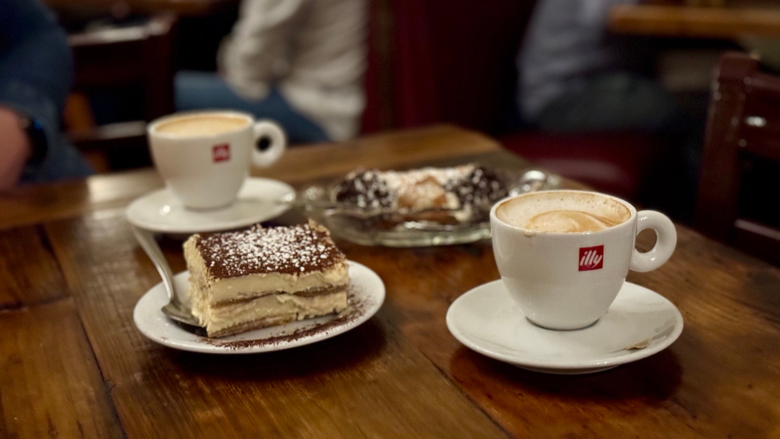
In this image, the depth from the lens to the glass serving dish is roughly 937 mm.
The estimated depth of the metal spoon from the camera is 828 mm.
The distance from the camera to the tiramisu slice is 756 mm.
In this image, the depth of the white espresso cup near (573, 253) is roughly 708 mm.
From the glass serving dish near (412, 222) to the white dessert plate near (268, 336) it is 221 mm.
